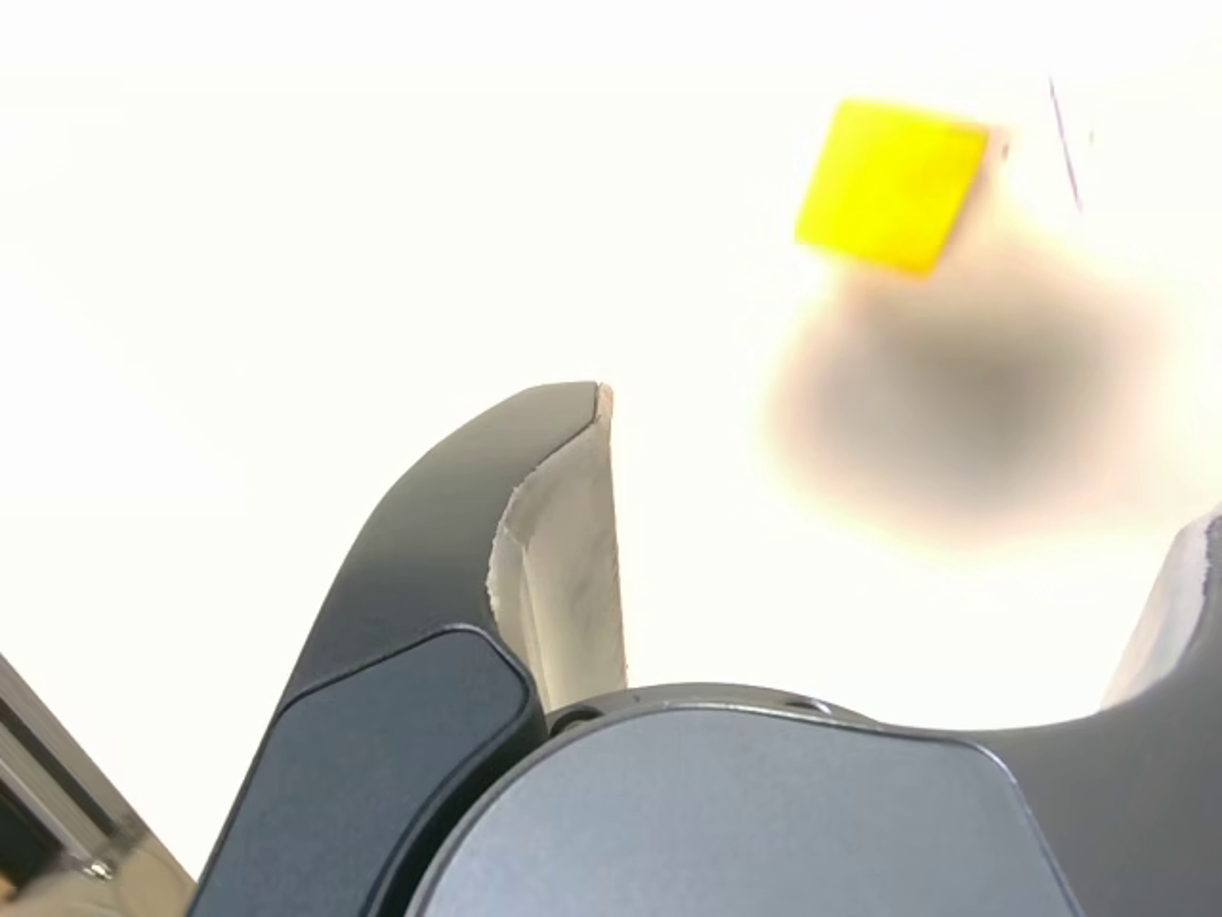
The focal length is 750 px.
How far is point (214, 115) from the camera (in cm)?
27.8
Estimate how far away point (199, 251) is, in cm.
30.2
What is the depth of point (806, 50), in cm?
22.4
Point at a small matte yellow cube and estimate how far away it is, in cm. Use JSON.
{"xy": [898, 167], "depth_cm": 22.4}
